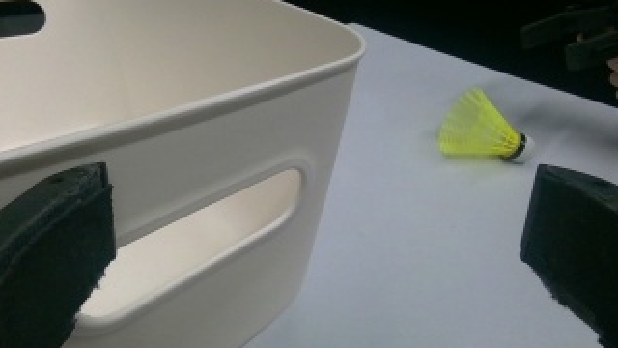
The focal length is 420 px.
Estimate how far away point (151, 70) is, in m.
0.307
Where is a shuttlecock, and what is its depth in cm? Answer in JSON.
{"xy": [481, 124], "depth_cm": 37.6}
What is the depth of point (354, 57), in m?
0.153
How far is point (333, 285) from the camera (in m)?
0.251
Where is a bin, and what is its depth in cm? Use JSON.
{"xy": [163, 113], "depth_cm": 10.5}
